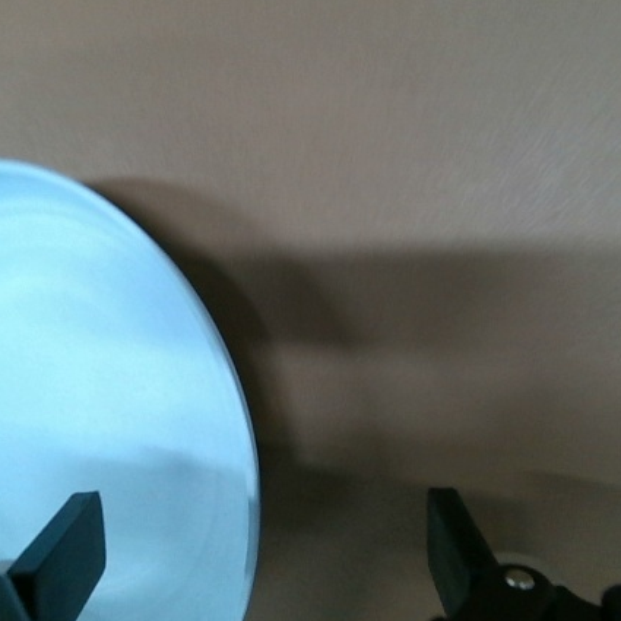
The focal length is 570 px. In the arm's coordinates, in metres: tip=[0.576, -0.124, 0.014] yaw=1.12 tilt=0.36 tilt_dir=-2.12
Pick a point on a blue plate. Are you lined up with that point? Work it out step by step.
Blue plate: pixel (21, 383)
Spot straight below the gripper: (294, 471)
Gap right in the image ~ -0.111 m
Gap up in the image ~ 0.022 m
Image right, in the arm's axes = (cos(yaw), sin(yaw)) = (cos(1.12), sin(1.12)) = (0.436, 0.900)
Image up, in the arm's axes = (-sin(yaw), cos(yaw)) = (-0.900, 0.436)
Move = gap right * image right + gap up * image up = -0.111 * (0.436, 0.900) + 0.022 * (-0.900, 0.436) = (-0.068, -0.090) m
New position = tip + move = (0.576, -0.124) + (-0.068, -0.090) = (0.508, -0.214) m
Length of the move = sqrt((-0.068)**2 + (-0.090)**2) = 0.113 m
Lined up (within 0.02 m)? 0.113 >= 0.02, so no
